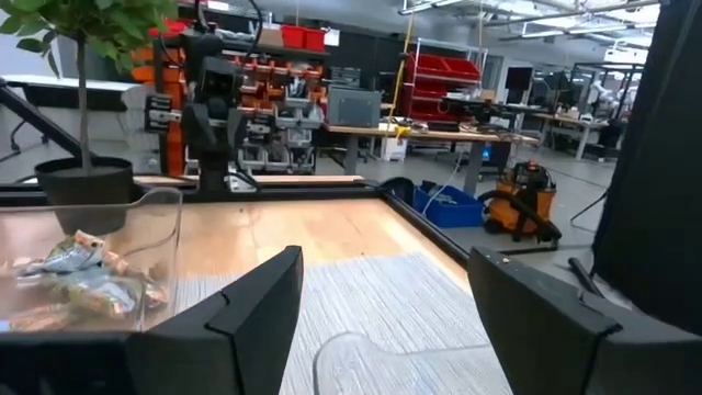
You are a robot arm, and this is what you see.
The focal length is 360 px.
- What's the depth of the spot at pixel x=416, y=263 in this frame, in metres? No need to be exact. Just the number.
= 0.55
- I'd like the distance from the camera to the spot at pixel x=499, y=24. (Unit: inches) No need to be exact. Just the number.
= 199
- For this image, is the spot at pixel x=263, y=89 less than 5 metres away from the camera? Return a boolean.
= true
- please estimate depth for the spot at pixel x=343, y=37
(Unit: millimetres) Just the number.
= 4465
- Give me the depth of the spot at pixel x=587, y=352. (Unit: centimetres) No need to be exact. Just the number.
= 6
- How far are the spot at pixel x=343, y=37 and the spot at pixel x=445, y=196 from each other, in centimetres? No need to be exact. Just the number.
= 264
